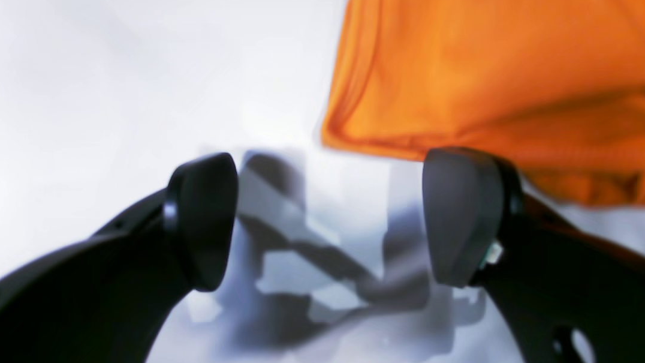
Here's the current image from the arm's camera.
Estimate the camera's range to point x=118, y=44. Measure in centimetres. Leave out the unit.
11.2
Quick one: depth of point x=87, y=132? Measure in centimetres. Leave out the unit.
11.3
Q: distance between point x=234, y=78 and point x=374, y=228? Measure in centimetres. Leave out the unit.
7.7
I'd like the distance from the camera to point x=350, y=323. Measure in centimetres. Leave out the unit.
13.4
